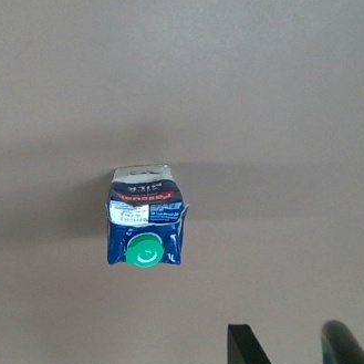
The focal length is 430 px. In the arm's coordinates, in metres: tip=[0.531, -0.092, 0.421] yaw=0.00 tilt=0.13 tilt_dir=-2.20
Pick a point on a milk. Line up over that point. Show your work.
Milk: at (147, 218)
Where the gripper would land: (143, 150)
Offset right in the image: about 0.011 m
Offset up in the image: about -0.029 m
Image right, in the arm's axes = (cos(yaw), sin(yaw)) = (cos(0.00), sin(0.00)) = (1.000, 0.000)
Image up, in the arm's axes = (-sin(yaw), cos(yaw)) = (0.000, 1.000)
Move = offset right * image right + offset up * image up = 0.011 * (1.000, 0.000) + (-0.029) * (0.000, 1.000) = (0.011, -0.029) m
Goal = tip + move = (0.531, -0.092) + (0.011, -0.029) = (0.542, -0.121) m
Length of the move = sqrt(0.011^2 + (-0.029)^2) = 0.031 m
Lined up to begin with (within 0.02 m)? 0.031 >= 0.02, so no
